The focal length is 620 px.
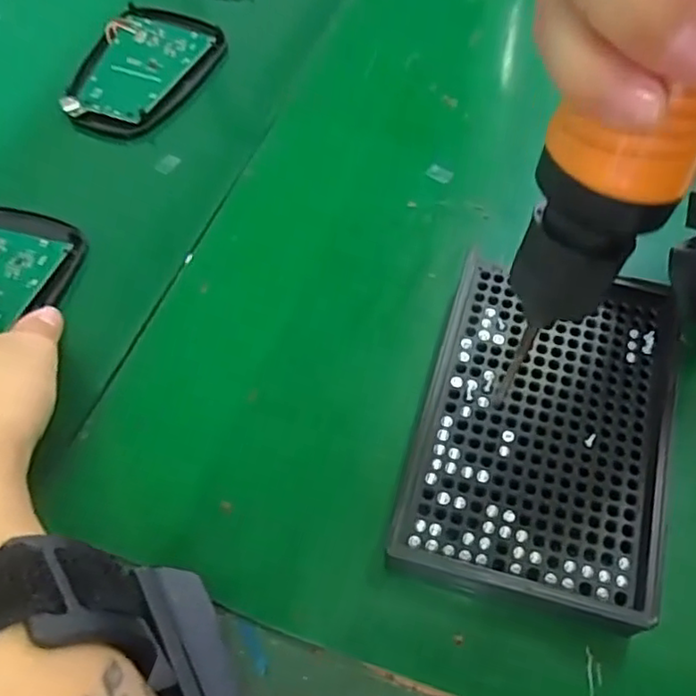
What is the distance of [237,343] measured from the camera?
27.4 centimetres

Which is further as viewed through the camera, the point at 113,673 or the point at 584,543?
the point at 584,543

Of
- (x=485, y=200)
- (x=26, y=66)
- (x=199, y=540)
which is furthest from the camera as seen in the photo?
(x=26, y=66)

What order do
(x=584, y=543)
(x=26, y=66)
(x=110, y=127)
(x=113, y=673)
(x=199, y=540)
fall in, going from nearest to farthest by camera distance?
(x=113, y=673), (x=584, y=543), (x=199, y=540), (x=110, y=127), (x=26, y=66)

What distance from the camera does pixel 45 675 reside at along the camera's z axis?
0.420 ft

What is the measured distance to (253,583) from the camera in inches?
8.81

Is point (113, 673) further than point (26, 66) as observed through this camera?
No

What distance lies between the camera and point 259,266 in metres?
0.295

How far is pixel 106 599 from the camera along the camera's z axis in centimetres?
14.8

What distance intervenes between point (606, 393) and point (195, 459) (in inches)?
6.42

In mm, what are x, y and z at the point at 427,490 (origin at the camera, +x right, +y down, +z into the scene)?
(29, 52, 223)

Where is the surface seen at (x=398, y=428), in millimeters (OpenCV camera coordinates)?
(21, 33, 255)

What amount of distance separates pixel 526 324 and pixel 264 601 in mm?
149

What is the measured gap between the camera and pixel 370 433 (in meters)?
0.254

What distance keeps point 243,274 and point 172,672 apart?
17.3 cm

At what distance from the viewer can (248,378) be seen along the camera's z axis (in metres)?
0.265

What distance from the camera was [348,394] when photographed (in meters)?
0.261

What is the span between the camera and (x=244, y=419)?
0.255 meters

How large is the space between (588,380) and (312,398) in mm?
112

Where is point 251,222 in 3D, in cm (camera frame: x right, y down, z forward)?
(-4.6, -6.0, 31.1)

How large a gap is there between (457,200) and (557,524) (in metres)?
0.170

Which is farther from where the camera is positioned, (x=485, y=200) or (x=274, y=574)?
(x=485, y=200)

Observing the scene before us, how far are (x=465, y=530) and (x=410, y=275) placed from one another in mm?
125
